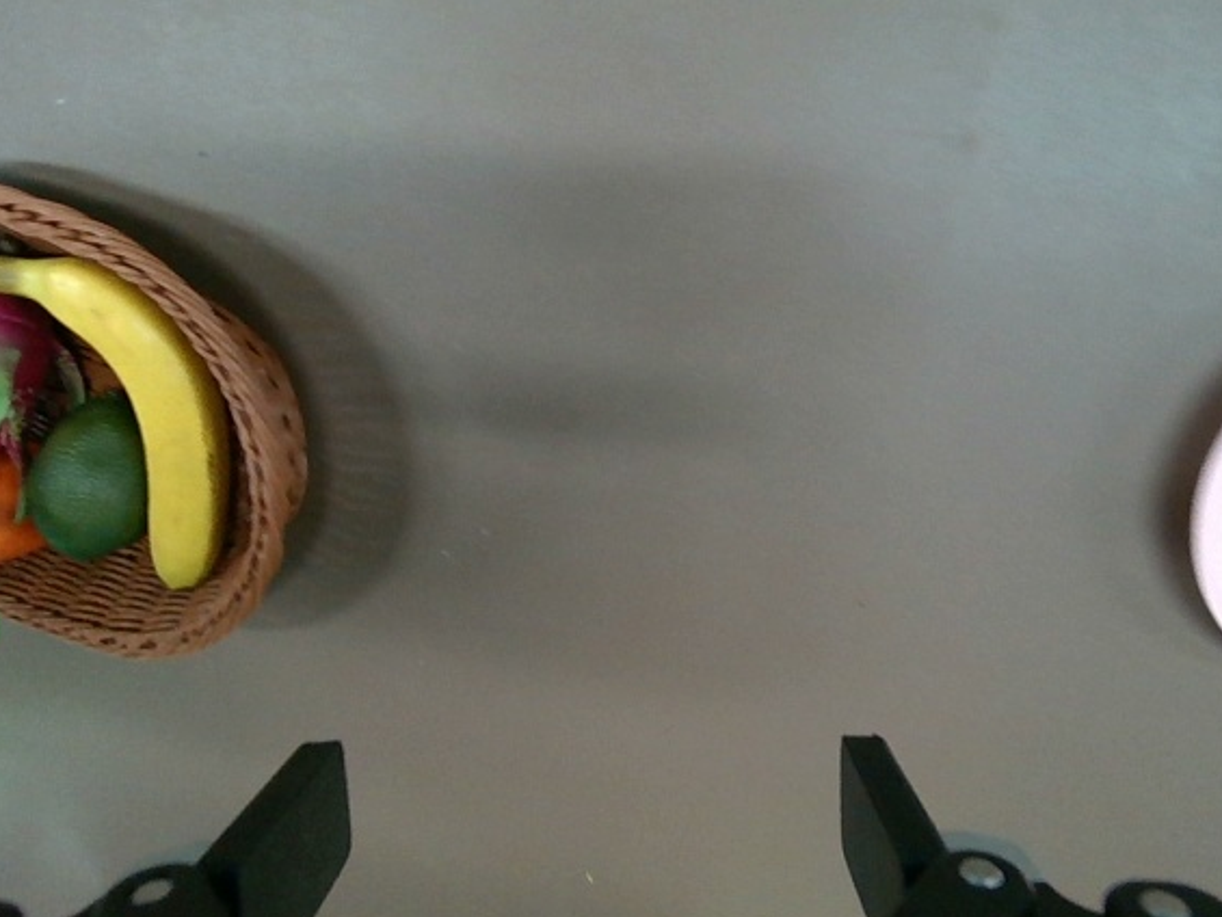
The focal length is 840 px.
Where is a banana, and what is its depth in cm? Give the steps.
Location: (180, 412)
Edge pixels: (49, 257), (222, 535)
Size in the image = √((222 - 49)² + (535 - 257)²) = 327 px
Actual size ≈ 15.9 cm
Depth = focal length · actual size / size in the image = 840 · 15.9 / 327 = 40.8 cm
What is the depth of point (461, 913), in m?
0.571
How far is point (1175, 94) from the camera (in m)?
0.334
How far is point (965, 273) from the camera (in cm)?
37.2
